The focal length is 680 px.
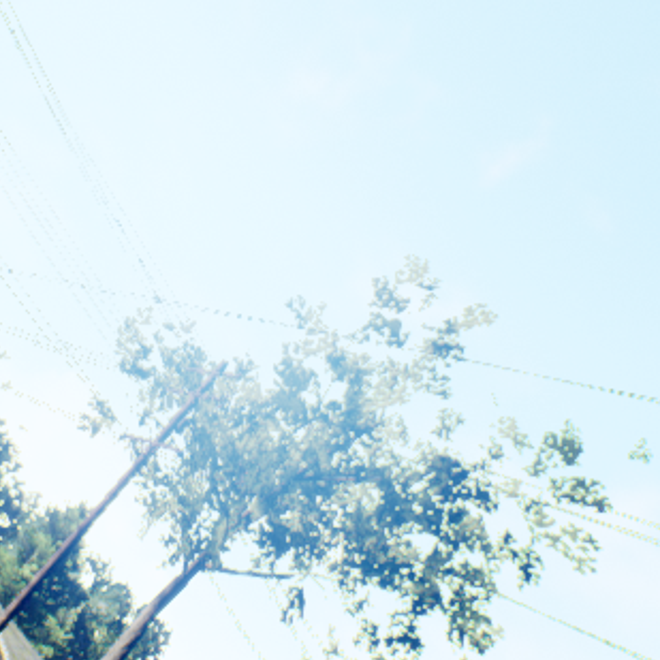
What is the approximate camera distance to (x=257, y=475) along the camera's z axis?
22258 millimetres

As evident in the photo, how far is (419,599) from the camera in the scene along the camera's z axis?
25.0 metres

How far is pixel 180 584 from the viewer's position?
79.9 feet

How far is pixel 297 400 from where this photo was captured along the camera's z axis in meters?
21.0

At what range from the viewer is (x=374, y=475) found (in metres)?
27.6

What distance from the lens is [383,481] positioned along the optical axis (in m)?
25.8

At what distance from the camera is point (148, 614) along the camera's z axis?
78.2 ft
